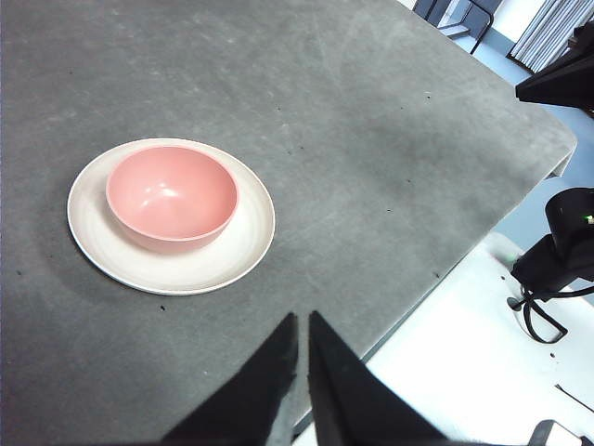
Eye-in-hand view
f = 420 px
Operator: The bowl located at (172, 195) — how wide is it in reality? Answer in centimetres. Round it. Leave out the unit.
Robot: 13
